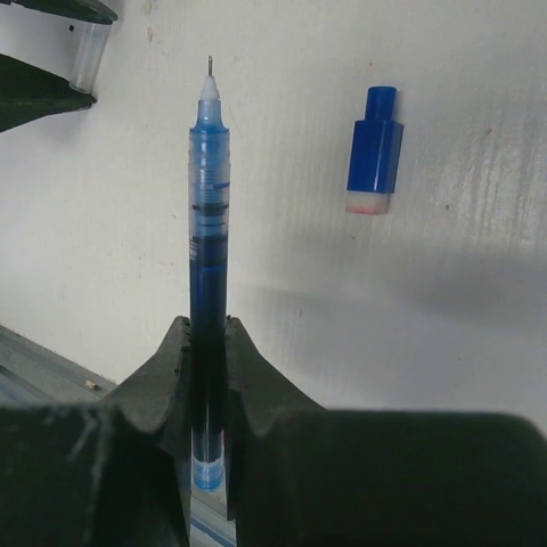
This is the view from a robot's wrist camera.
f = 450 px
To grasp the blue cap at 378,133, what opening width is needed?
Roughly 0.6 in.
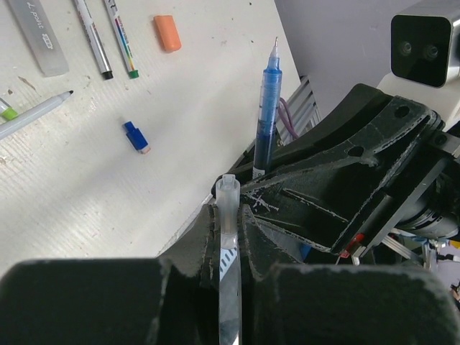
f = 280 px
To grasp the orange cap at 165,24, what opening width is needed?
Roughly 0.9 in.
